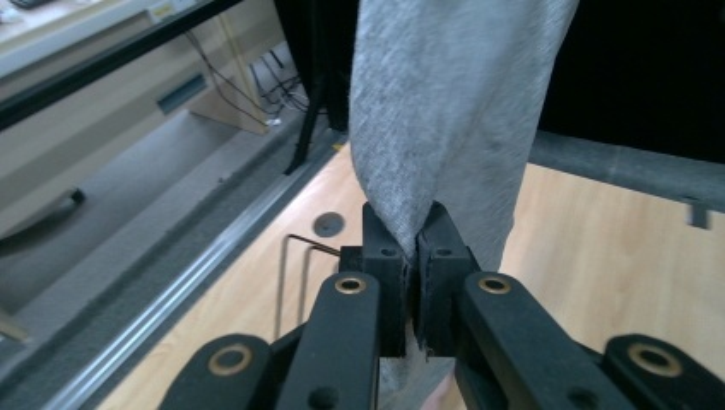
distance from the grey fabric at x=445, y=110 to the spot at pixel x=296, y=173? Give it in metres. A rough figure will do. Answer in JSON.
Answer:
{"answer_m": 1.50}
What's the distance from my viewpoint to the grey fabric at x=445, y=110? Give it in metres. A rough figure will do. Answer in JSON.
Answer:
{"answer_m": 0.09}
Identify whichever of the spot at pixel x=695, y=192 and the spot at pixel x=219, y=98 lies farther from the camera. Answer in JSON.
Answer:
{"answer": "spot at pixel x=219, y=98"}
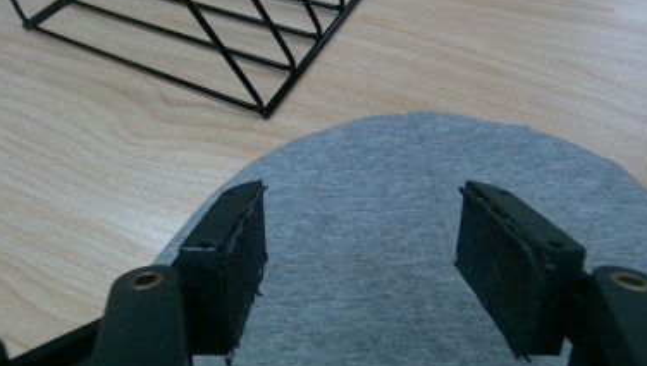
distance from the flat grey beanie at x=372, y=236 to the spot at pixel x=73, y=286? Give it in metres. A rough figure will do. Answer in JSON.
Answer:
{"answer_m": 0.12}
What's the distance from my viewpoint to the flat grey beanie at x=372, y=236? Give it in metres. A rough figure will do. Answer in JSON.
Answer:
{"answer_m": 0.15}
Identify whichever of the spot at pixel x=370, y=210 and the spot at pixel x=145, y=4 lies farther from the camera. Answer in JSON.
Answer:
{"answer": "spot at pixel x=145, y=4"}
